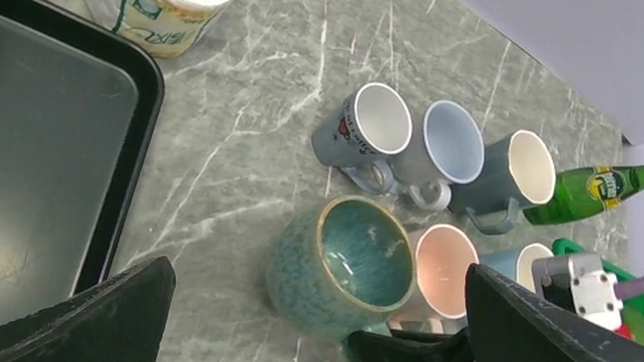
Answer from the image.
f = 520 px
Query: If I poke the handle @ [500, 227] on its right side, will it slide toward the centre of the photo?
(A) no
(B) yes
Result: (B)
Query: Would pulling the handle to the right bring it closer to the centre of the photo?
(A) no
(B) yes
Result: (A)
